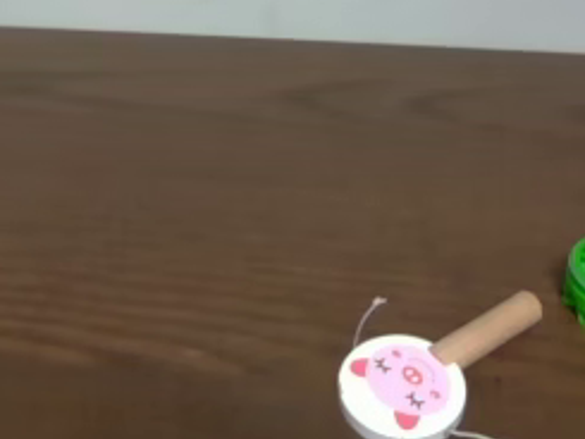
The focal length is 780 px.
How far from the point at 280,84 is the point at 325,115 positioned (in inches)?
2.11

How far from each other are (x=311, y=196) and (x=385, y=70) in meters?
0.17

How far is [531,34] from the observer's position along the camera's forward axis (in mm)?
588

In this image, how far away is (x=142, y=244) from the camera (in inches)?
15.45

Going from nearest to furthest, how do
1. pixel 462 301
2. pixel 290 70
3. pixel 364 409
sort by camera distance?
pixel 364 409, pixel 462 301, pixel 290 70

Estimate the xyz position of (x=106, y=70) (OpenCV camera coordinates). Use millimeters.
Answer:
(-134, -108, 555)

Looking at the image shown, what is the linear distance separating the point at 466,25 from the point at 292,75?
145 millimetres

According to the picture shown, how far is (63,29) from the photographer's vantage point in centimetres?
61.6

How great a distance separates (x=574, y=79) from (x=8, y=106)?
39.8 cm

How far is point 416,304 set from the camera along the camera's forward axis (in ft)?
1.19

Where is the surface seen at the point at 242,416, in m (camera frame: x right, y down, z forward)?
(-0.019, 0.076, 0.307)

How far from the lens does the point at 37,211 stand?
416 mm

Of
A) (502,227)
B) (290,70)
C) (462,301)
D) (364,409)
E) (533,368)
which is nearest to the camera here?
(364,409)

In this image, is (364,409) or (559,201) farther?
(559,201)

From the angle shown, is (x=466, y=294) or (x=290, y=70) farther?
(x=290, y=70)

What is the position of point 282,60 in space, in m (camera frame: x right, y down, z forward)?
(-0.007, -0.119, 0.576)

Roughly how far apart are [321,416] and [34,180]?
0.23m

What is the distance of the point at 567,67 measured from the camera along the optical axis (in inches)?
22.58

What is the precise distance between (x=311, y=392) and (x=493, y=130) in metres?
0.25

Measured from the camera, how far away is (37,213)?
0.41 m

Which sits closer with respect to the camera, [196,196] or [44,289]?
[44,289]

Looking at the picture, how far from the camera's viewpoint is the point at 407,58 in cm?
58.4

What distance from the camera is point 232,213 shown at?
417 millimetres
